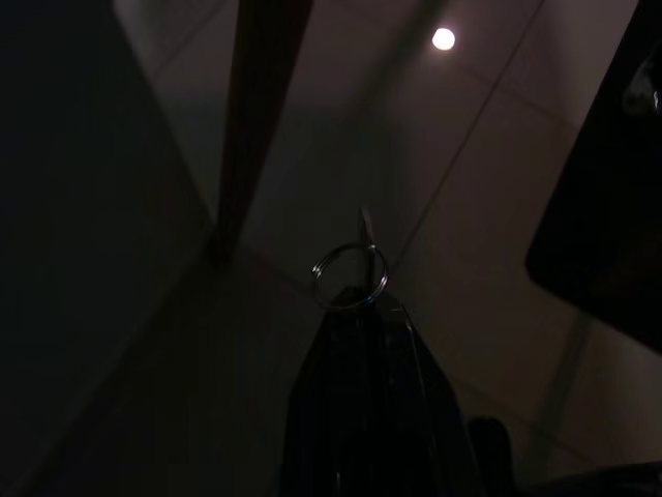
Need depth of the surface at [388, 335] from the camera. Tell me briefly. About 82 millimetres from the camera.
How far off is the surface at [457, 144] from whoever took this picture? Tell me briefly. Maybe 822 millimetres.
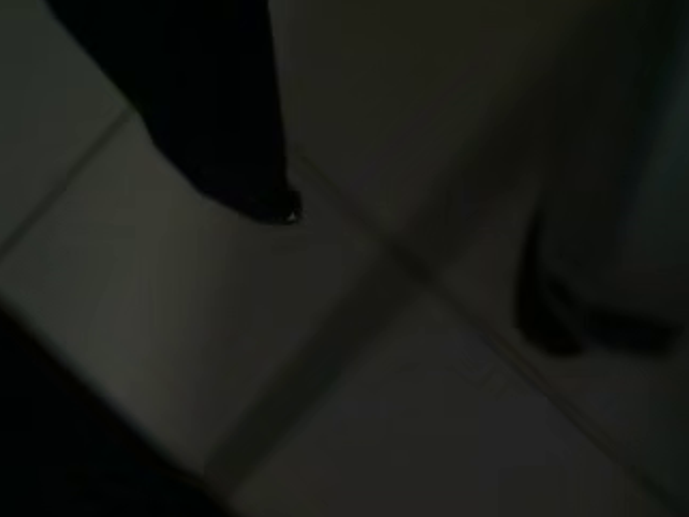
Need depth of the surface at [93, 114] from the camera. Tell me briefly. About 691 millimetres from the camera.
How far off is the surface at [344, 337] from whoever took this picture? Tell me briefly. Maybe 637 millimetres.
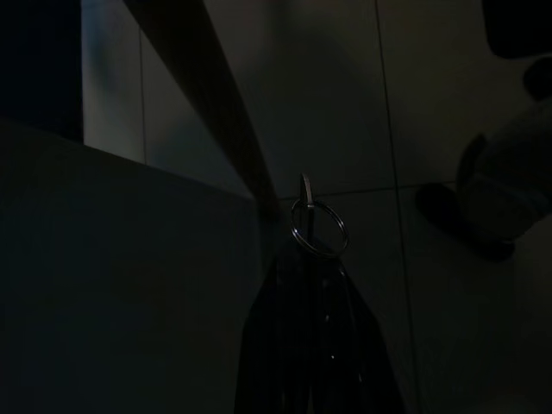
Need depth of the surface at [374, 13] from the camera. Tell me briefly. About 709 millimetres from the camera.
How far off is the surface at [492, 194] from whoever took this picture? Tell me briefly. Maybe 309 millimetres.
